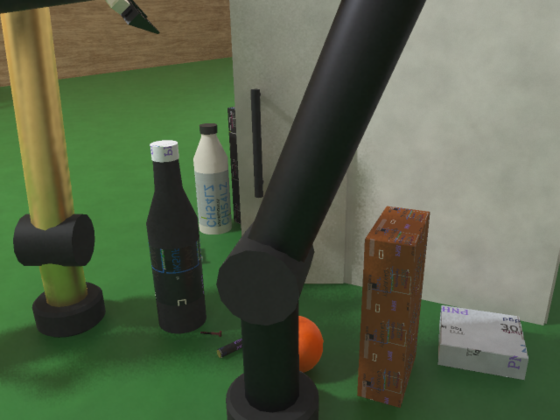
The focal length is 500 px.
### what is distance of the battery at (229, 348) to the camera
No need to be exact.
The battery at (229, 348) sits about 567 mm away.

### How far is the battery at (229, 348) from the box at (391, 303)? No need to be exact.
It's about 209 mm.

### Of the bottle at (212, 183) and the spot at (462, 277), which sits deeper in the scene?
Probably the bottle at (212, 183).

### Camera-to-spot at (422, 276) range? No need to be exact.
508 mm, roughly.

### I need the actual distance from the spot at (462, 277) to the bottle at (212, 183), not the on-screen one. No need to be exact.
Estimated: 428 mm.

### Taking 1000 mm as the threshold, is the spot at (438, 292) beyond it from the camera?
no

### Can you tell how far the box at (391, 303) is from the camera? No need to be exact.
Close to 452 mm.

